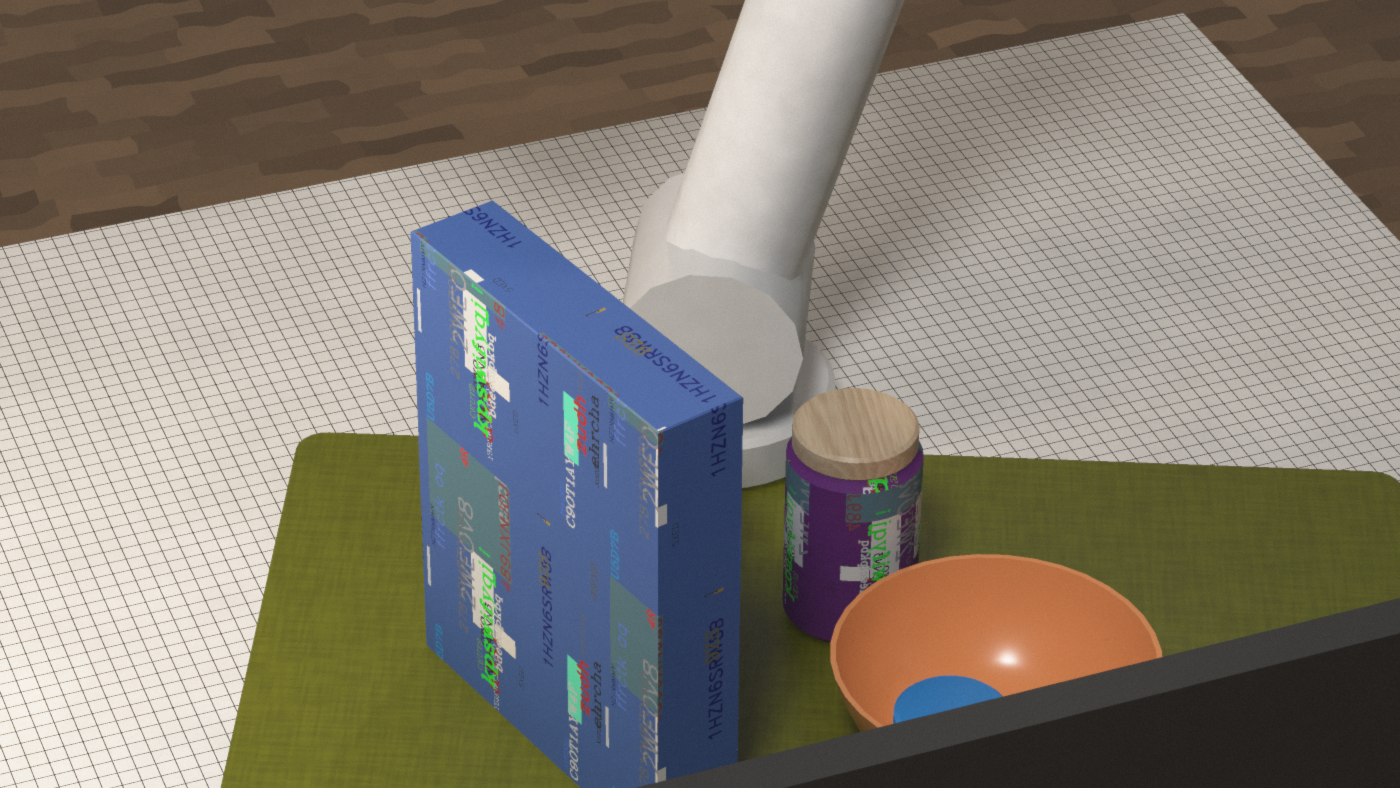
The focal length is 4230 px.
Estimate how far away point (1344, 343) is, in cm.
254.7
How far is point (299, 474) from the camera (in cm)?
243.1
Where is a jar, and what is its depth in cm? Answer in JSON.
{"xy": [848, 502], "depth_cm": 224.4}
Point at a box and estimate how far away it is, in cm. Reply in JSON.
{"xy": [575, 508], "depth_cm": 210.4}
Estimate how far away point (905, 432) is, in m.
2.252
